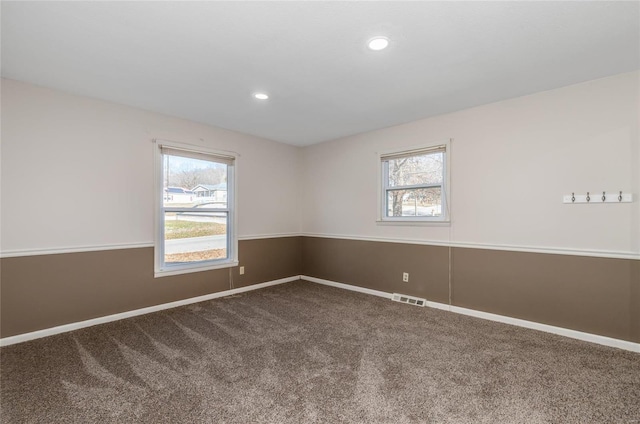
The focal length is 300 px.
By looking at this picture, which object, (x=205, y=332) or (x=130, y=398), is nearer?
(x=130, y=398)

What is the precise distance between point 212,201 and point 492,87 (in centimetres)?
367

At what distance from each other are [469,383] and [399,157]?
2873 millimetres

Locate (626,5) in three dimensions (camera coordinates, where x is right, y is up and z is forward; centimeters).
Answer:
(183, 124, 177)

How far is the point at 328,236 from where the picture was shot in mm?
5031

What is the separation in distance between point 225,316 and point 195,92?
2.48m

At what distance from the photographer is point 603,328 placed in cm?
271

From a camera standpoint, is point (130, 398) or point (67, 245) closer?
point (130, 398)

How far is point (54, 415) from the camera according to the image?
1749 mm

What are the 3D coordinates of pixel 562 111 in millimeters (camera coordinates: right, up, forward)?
(2395, 993, 2922)

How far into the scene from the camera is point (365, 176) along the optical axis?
14.9 feet

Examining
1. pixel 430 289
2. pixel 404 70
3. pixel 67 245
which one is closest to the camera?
pixel 404 70

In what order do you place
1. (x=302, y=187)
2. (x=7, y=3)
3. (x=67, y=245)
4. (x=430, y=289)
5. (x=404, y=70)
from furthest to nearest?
(x=302, y=187) > (x=430, y=289) > (x=67, y=245) > (x=404, y=70) > (x=7, y=3)

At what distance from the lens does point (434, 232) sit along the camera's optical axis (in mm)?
3818

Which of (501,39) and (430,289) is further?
(430,289)

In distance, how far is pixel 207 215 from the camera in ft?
13.8

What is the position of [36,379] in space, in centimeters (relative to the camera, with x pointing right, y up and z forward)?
(-203, -120, 212)

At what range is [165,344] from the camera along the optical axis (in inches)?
106

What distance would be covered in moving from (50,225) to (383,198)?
12.8 ft

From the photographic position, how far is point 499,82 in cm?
281

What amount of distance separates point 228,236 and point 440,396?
135 inches

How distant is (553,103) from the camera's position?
2.97 metres

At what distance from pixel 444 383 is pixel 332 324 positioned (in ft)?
4.40
